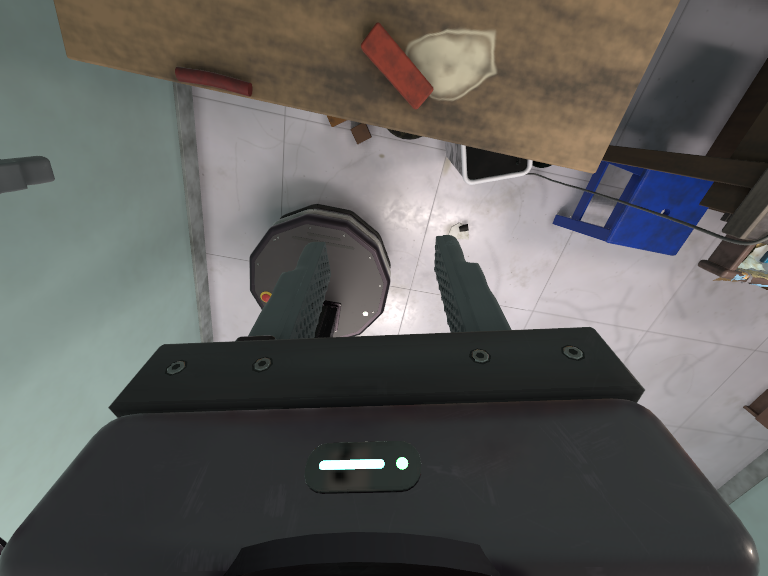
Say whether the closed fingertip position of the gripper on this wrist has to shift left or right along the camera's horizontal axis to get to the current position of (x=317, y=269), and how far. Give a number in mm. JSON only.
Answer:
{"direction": "left", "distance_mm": 29}

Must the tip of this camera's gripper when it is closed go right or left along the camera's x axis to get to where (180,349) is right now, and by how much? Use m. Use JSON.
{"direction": "left", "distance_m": 0.050}

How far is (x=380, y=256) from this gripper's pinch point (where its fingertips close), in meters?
0.931

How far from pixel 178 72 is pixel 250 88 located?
0.075m

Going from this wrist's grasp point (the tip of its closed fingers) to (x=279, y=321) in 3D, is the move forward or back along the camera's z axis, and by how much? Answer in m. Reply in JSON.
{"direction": "back", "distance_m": 0.058}

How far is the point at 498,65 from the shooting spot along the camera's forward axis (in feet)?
1.126

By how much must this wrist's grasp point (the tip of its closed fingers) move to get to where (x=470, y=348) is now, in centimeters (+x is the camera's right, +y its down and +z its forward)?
(2.2, 3.1, -9.0)

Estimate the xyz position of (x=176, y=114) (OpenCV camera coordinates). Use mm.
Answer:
(-687, -575, 1029)

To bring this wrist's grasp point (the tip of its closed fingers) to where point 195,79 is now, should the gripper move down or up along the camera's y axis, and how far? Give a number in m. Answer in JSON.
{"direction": "up", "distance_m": 0.212}

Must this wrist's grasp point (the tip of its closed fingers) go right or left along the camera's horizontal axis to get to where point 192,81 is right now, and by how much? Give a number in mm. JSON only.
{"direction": "left", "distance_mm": 211}

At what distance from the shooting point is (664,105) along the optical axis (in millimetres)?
1078

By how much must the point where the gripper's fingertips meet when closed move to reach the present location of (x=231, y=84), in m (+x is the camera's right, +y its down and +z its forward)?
(-0.167, -0.208, 0.180)

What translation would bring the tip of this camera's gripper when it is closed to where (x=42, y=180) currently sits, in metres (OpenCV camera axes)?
(-0.294, -0.076, 0.106)

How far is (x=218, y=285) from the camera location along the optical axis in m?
1.436

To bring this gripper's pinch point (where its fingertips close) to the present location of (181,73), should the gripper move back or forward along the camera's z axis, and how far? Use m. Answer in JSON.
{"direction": "forward", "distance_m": 0.175}

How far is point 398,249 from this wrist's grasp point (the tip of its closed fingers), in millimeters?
1190

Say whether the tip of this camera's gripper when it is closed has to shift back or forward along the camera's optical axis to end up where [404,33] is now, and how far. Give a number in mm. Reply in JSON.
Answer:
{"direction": "forward", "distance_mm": 168}

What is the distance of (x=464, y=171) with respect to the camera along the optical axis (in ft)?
2.592

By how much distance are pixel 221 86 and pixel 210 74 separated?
14 mm
